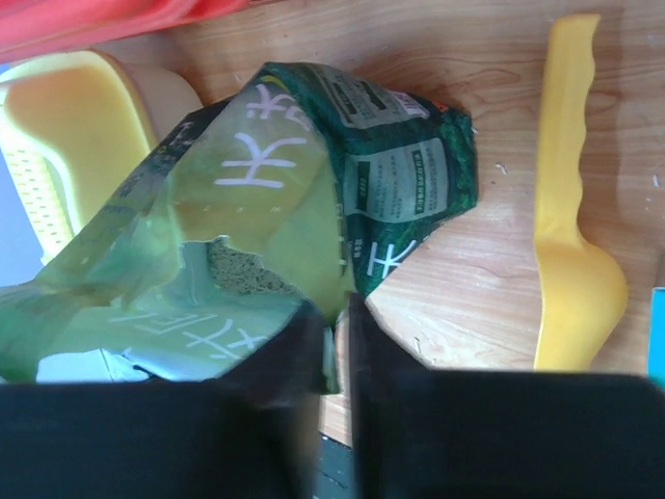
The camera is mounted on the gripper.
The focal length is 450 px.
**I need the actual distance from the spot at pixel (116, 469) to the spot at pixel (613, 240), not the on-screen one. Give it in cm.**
28.7 centimeters

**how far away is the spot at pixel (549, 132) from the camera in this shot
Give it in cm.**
22.8 centimeters

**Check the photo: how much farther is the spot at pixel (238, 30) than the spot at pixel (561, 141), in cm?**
14.4 centimeters

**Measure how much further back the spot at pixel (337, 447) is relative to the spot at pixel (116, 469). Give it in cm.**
46.6 centimeters

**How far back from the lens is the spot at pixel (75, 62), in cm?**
36.1 centimeters

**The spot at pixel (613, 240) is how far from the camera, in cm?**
25.5 centimeters

